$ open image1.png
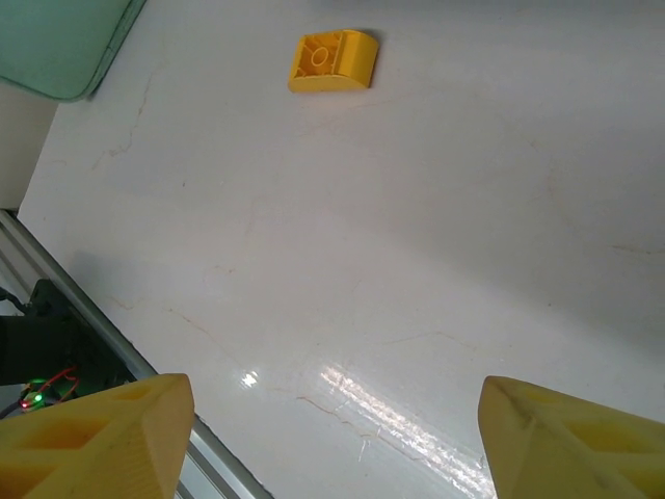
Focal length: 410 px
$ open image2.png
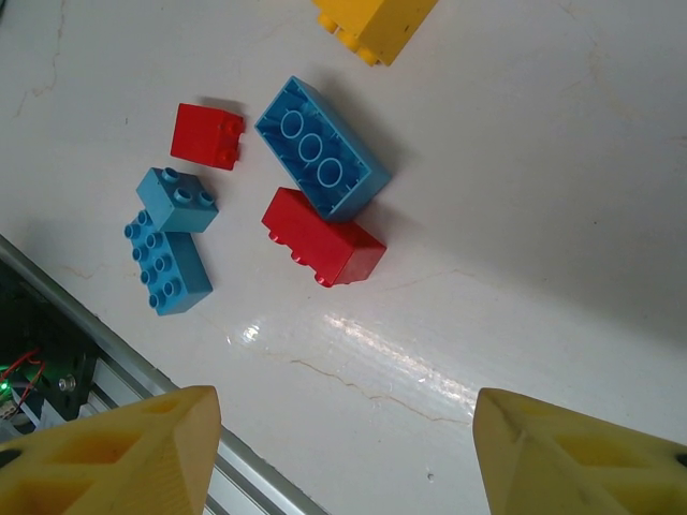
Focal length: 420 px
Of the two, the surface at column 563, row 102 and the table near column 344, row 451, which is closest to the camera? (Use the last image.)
The surface at column 563, row 102, I think.
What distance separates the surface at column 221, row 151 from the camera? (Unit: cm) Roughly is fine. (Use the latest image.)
23 cm from the camera.
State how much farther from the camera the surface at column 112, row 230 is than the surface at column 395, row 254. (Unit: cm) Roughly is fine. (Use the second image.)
Depth difference is 12 cm.
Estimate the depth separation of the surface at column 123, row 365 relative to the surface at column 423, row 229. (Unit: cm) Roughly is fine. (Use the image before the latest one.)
Just about 13 cm.
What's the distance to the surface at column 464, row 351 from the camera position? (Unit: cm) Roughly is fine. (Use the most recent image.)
It's about 18 cm away.
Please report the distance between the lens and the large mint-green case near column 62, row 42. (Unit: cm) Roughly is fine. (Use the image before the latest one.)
Roughly 43 cm from the viewpoint.
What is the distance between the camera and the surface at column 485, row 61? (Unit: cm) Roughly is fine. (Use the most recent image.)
Roughly 17 cm from the viewpoint.
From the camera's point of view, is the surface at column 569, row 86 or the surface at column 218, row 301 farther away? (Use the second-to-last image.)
The surface at column 218, row 301 is deeper.
